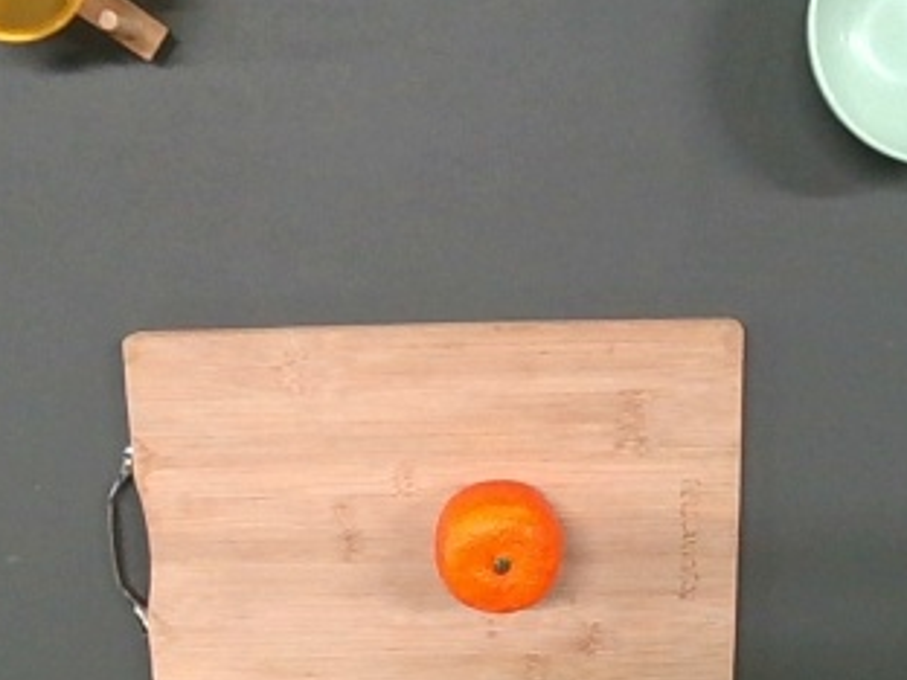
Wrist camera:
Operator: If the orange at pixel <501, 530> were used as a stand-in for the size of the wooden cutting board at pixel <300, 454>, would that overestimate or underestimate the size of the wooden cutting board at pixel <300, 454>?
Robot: underestimate
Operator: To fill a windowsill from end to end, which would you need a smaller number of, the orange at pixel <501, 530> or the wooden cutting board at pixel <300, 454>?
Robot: the wooden cutting board
